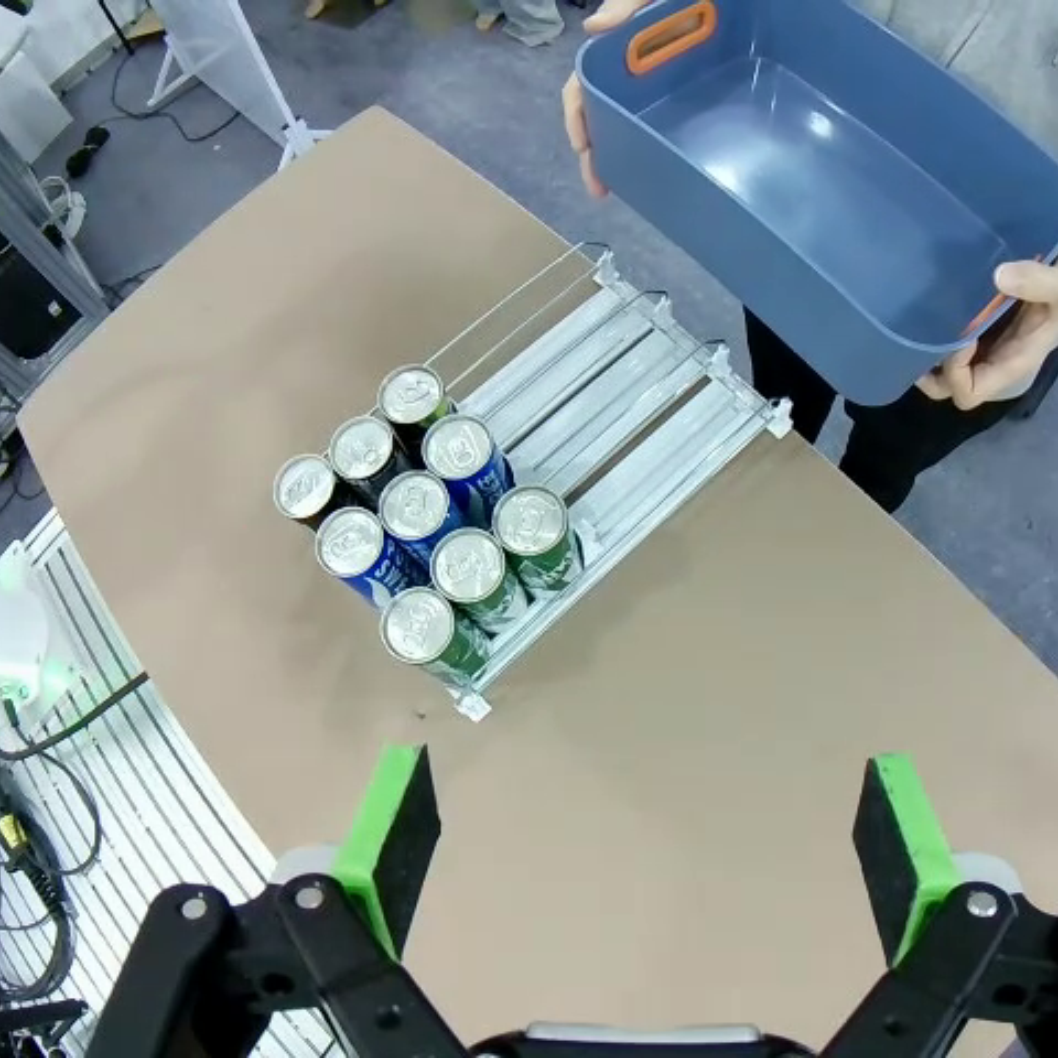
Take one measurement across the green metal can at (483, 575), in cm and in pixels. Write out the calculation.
True size ≈ 4.5 cm
Edges: (456, 603), (503, 556)
Apparent size = √((503 - 456)² + (603 - 556)²) = 66 px
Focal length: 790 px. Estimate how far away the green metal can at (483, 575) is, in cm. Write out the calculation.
Depth = focal length · true size / apparent size = 790 · 4.5 / 66 = 53.9 cm
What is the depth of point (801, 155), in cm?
50.5
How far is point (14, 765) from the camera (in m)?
0.752
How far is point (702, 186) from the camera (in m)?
0.404
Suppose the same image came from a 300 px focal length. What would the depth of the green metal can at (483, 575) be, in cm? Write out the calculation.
Depth = focal length · true size / apparent size = 300 · 4.5 / 66 = 20.5 cm
